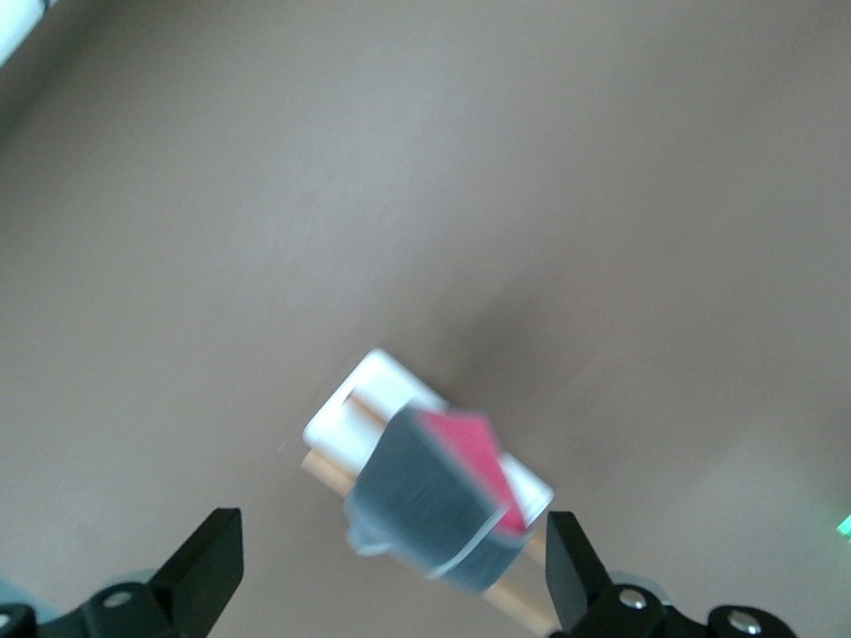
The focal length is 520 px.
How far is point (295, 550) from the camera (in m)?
0.511
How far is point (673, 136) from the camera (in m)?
0.489
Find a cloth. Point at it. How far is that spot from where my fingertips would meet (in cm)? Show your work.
Where the fingertips would meet: pixel (397, 519), depth: about 16.4 cm
Cloth: pixel (430, 504), depth: about 26.6 cm
Forward = object depth - fingertip depth = 26.6 - 16.4 = 10.2 cm
Right of the fingertips: about 1.1 cm
Down from the fingertips: about 3.1 cm
Distance = sqrt(forward^2 + right^2 + down^2) = sqrt(10.2^2 + 1.1^2 + 3.1^2) = 10.7 cm
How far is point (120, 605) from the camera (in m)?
0.101
